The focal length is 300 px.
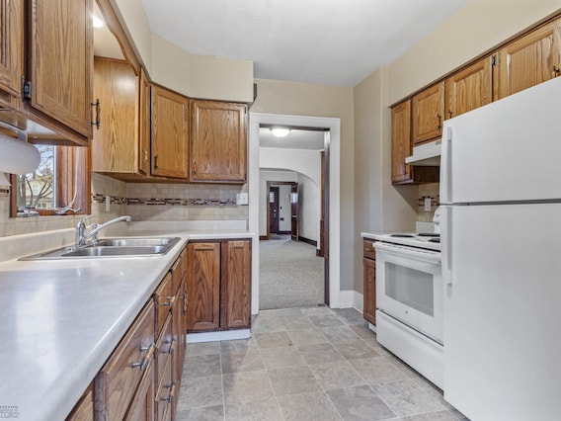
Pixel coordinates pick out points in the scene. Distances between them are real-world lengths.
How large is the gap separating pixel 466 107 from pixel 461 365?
64.7 inches

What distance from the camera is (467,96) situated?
6.88 ft

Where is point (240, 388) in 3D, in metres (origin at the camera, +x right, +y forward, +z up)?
(-0.25, 1.84, -1.09)

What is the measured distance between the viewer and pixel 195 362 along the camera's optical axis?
215cm

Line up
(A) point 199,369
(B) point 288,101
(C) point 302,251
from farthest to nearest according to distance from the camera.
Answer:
(C) point 302,251 → (B) point 288,101 → (A) point 199,369

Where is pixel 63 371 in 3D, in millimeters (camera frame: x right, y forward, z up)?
(-306, 421, -226)

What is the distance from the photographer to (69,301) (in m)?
0.71

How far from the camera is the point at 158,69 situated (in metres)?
2.38

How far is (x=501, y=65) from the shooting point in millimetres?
1853

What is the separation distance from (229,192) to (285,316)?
139 cm

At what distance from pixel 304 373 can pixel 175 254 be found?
1226 millimetres

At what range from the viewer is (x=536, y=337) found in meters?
1.20

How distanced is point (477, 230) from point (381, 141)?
5.30 feet

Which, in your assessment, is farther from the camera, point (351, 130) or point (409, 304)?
point (351, 130)

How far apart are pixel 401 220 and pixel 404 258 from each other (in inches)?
34.5

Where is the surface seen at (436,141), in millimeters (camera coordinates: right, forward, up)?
(1136, 2223, 502)

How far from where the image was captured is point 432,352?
1861mm

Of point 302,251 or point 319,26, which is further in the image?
point 302,251

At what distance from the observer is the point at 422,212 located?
2.94 meters

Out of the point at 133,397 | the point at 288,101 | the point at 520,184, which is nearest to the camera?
the point at 133,397

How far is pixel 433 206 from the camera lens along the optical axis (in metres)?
2.77

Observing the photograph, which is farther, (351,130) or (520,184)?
(351,130)

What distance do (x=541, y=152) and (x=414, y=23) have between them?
5.14 ft
